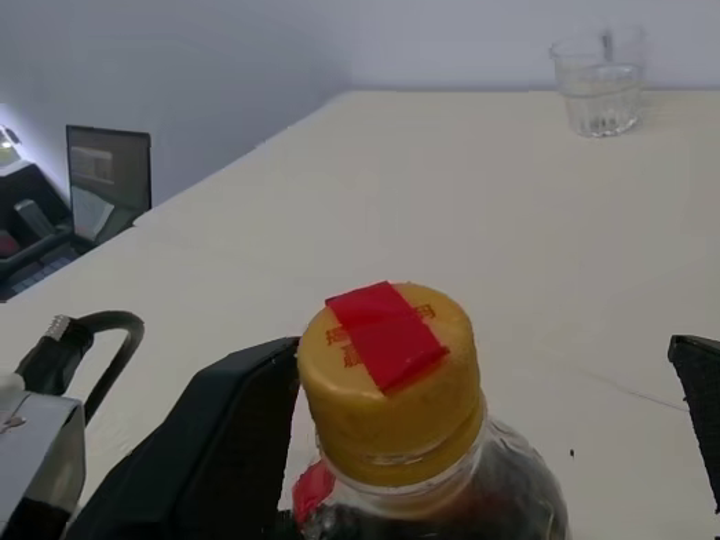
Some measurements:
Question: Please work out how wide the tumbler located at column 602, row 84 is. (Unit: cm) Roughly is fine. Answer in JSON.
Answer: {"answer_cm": 8}

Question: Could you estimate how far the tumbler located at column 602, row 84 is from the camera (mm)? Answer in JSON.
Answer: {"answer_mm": 479}

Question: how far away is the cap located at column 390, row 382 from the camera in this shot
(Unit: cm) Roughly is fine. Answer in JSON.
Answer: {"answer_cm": 8}

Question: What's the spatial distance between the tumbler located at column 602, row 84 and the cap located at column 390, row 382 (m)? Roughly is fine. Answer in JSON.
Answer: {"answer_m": 0.48}

